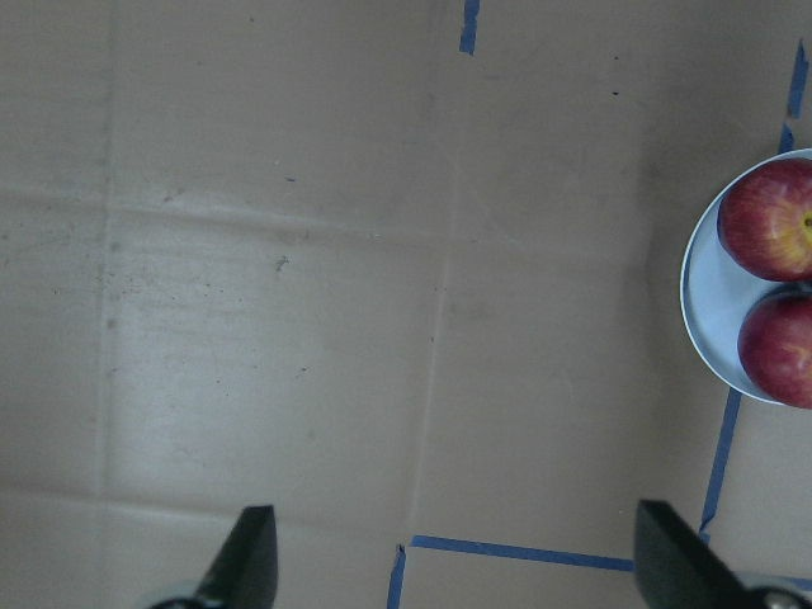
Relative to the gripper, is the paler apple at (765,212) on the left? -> no
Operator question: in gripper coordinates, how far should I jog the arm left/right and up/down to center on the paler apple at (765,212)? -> 205 millimeters right, then 91 millimeters up.
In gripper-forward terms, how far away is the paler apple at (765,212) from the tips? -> Approximately 210 millimeters.
